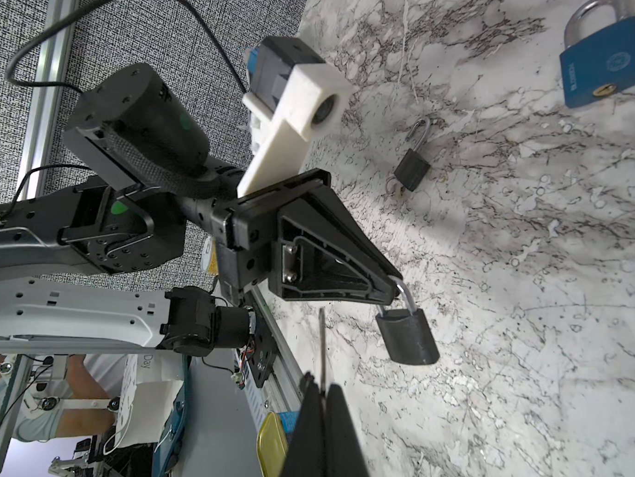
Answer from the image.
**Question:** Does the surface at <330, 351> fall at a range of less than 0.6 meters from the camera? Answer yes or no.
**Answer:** yes

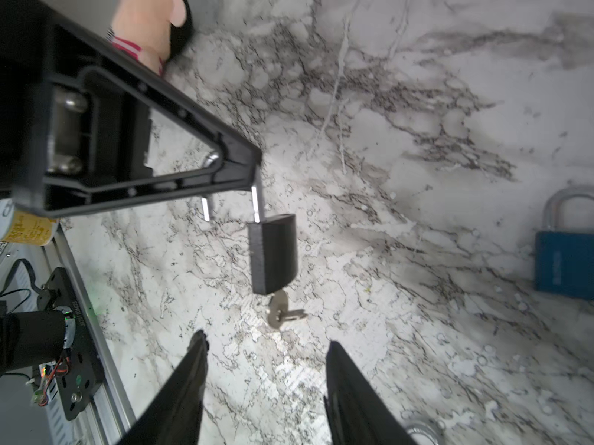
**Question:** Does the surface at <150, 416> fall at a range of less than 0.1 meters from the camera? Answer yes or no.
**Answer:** yes

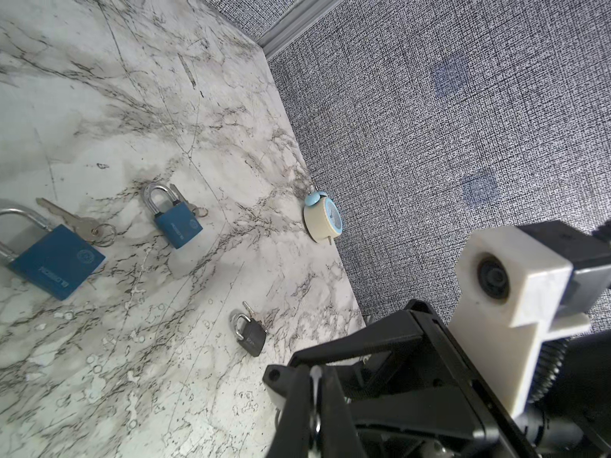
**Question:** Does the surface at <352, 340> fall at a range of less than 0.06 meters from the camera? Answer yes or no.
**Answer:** no

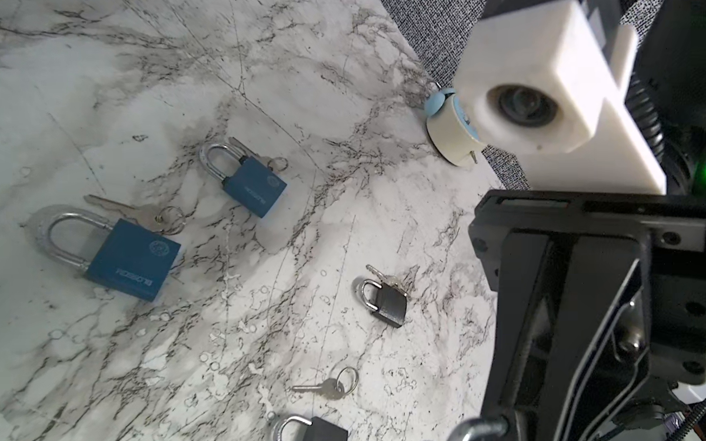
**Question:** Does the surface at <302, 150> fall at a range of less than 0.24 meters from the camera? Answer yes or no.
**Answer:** no

